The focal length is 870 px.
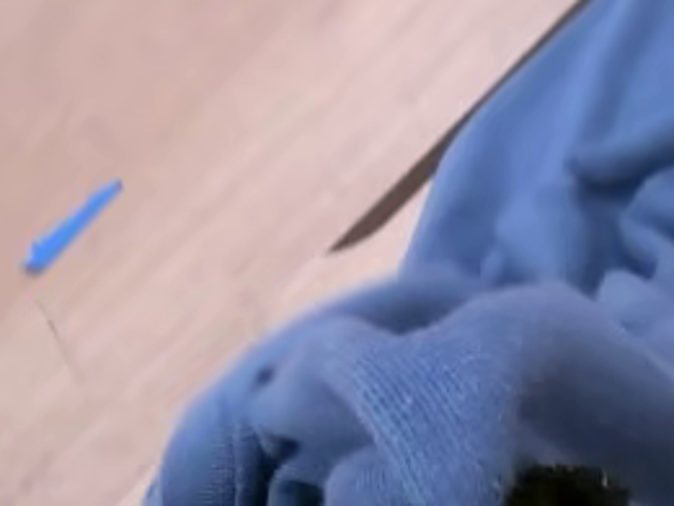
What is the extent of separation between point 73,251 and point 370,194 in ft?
0.605

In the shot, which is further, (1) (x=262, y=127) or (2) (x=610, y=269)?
(1) (x=262, y=127)

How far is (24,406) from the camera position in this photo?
45.4 cm

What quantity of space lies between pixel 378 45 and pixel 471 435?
1.175 ft

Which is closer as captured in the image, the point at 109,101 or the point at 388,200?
the point at 388,200

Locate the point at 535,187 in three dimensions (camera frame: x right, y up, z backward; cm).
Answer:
(7.9, 2.6, -34.0)

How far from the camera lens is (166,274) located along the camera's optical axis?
0.443m

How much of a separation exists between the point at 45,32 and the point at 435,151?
0.347 metres

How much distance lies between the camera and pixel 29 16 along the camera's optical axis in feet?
2.081

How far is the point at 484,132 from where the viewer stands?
1.196 ft

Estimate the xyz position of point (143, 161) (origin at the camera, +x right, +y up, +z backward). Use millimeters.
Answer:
(-107, 51, -494)

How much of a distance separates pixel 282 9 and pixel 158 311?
0.183 meters

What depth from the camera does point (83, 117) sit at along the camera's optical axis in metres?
0.543

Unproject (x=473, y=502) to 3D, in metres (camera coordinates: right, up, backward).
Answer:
(0.015, -0.027, -0.095)

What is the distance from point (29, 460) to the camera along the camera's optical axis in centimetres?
43.5

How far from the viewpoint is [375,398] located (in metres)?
0.109

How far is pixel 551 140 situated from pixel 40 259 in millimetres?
297

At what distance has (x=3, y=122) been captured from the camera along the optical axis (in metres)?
0.588

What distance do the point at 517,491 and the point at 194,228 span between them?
364 millimetres

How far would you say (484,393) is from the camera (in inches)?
4.28
